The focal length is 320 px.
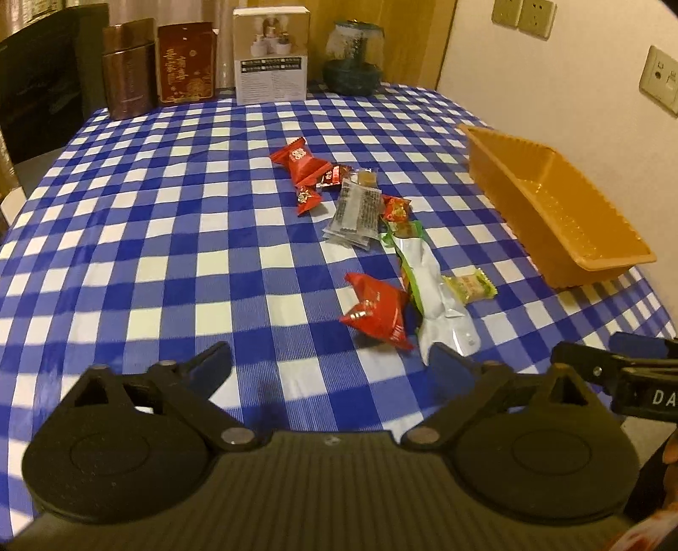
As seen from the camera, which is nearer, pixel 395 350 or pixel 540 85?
pixel 395 350

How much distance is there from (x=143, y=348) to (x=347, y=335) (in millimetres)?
146

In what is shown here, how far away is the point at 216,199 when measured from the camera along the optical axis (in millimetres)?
312

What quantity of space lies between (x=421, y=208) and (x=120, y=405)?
0.33 m

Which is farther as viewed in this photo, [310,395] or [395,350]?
[395,350]

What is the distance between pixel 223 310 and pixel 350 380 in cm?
10.4

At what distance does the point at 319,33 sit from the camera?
0.56 m

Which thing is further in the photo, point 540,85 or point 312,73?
point 312,73

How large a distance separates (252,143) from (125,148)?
0.20m

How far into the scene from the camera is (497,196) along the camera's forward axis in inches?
13.41

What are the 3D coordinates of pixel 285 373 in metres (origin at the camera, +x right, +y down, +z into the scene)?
(-0.028, 0.068, 0.195)

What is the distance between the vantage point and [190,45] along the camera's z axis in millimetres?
422

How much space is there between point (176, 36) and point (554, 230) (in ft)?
2.06

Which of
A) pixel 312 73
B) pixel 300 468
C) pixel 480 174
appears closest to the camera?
pixel 300 468

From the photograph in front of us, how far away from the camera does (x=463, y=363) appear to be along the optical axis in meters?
0.10

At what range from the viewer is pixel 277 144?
0.41 m

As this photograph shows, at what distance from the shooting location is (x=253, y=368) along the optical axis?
0.19 metres

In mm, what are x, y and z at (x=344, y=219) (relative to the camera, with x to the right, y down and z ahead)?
(13, -42, 275)

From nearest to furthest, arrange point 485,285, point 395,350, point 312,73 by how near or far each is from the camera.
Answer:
point 395,350, point 485,285, point 312,73

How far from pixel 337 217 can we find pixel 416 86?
2.151 feet

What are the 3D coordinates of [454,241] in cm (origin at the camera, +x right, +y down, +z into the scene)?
(12.6, -2.6, 30.1)

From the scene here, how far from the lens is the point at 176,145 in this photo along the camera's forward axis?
389 mm

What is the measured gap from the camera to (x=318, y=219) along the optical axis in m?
0.30
